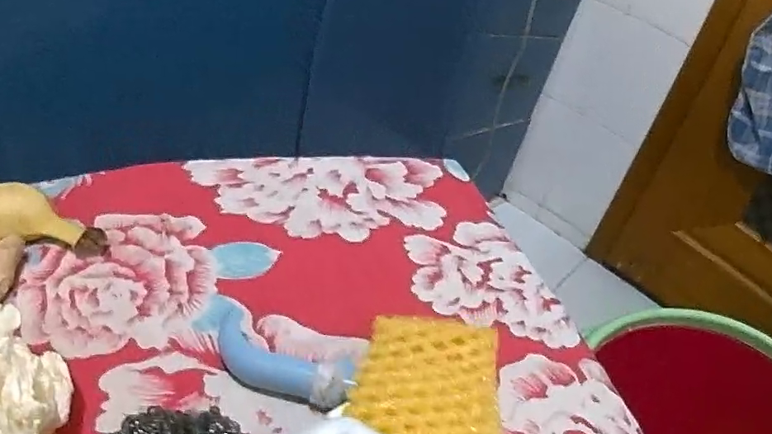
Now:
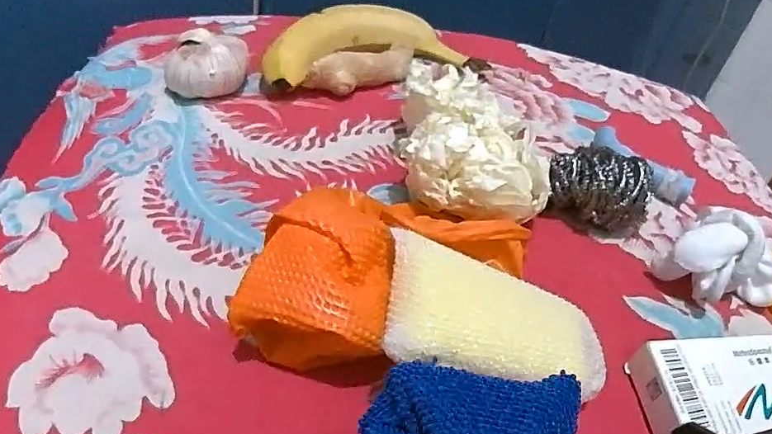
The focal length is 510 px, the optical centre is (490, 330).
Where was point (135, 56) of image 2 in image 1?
out of view
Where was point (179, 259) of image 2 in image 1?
out of view
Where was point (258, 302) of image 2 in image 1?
out of view
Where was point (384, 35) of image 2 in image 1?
out of view
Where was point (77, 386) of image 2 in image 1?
out of view
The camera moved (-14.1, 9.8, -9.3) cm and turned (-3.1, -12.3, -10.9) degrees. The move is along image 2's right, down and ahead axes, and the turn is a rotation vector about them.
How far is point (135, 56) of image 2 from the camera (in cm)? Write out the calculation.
Same point in image 1: out of view, so can't triangulate
Depth by eye ~ 26.8 cm
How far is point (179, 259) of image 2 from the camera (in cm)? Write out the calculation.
Same point in image 1: out of view, so can't triangulate
Depth by eye ~ 18.4 cm
